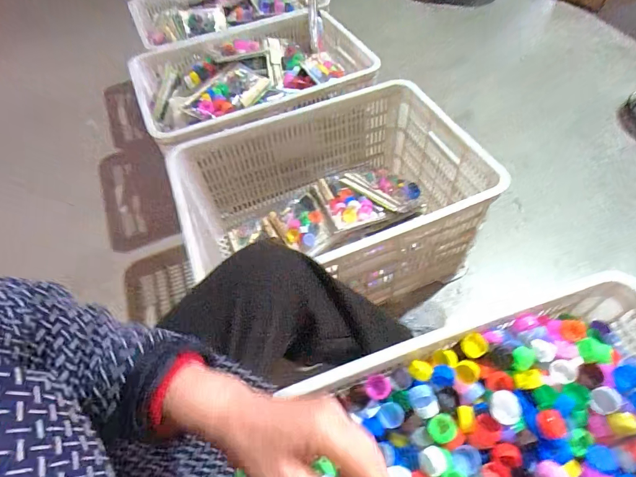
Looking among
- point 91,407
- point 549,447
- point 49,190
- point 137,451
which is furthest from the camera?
point 49,190

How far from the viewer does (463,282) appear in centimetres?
90.1

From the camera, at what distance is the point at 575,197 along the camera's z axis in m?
1.030

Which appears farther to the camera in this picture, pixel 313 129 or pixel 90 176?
pixel 90 176

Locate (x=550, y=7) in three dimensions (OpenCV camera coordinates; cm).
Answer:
(105.8, -104.8, 165.0)

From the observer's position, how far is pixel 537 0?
1652mm

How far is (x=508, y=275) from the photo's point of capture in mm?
904

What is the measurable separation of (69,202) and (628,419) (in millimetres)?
1391

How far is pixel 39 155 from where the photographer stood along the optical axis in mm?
1322

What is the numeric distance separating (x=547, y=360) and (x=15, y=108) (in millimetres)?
1738

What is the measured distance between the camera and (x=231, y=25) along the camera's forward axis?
1147 millimetres

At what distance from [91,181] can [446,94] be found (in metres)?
1.330

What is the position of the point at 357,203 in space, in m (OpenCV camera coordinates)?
(0.098, -0.087, 0.914)

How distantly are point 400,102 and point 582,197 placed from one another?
0.602 metres

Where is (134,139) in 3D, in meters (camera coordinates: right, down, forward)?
(-0.626, -0.341, 1.286)

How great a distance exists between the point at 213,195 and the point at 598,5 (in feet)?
5.993

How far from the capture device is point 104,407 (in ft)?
0.914

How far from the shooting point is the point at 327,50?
3.332 ft

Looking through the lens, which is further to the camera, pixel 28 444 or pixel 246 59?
pixel 246 59

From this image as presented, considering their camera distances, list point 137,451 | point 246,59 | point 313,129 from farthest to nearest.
1. point 246,59
2. point 313,129
3. point 137,451

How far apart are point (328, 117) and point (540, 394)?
2.306 feet

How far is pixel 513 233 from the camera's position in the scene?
95.5cm

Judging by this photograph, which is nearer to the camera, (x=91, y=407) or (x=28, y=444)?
(x=28, y=444)
